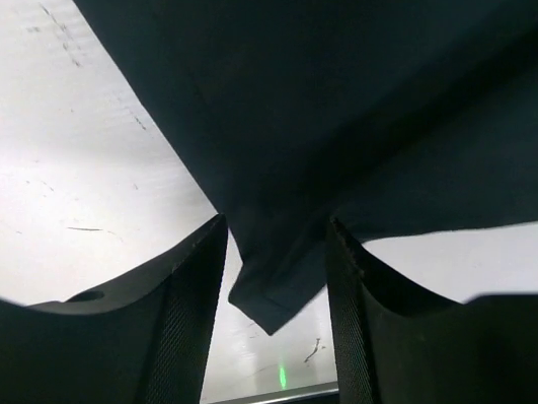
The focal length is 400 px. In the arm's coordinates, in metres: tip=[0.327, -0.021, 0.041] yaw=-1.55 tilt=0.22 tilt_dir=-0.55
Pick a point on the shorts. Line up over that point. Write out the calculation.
Shorts: pixel (271, 296)
Spot straight below the gripper: (266, 181)
Gap right in the picture ~ 0.000 m
Gap up in the picture ~ -0.082 m
Picture right, in the arm's axes = (cos(yaw), sin(yaw)) = (cos(-1.55), sin(-1.55)) = (0.021, -1.000)
Picture up, in the arm's axes = (-sin(yaw), cos(yaw)) = (1.000, 0.021)
Move = gap right * picture right + gap up * picture up = 0.000 * (0.021, -1.000) + (-0.082) * (1.000, 0.021) = (-0.082, -0.002) m
Goal = tip + move = (0.327, -0.021) + (-0.082, -0.002) = (0.245, -0.023) m
Distance to move = sqrt((-0.082)**2 + (-0.002)**2) = 0.082 m
Lined up to begin with (within 0.02 m)? 0.082 >= 0.02, so no
